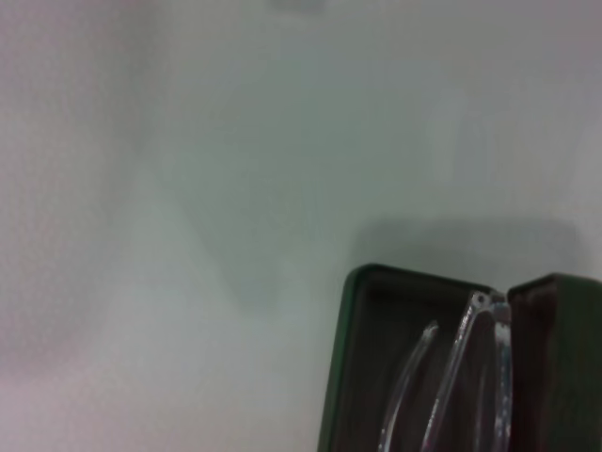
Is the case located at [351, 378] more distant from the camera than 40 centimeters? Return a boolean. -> False
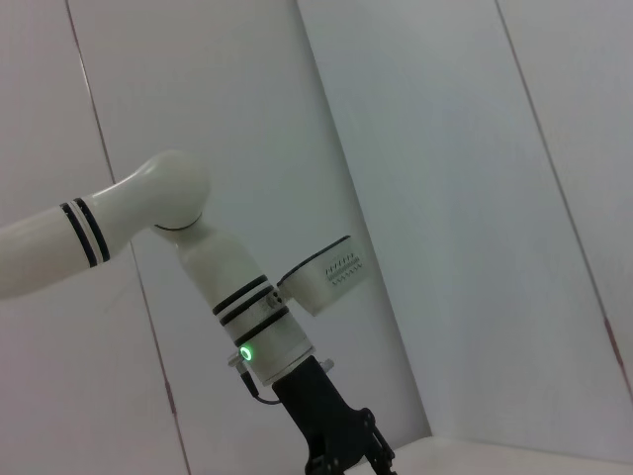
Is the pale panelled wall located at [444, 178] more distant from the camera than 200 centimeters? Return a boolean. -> False
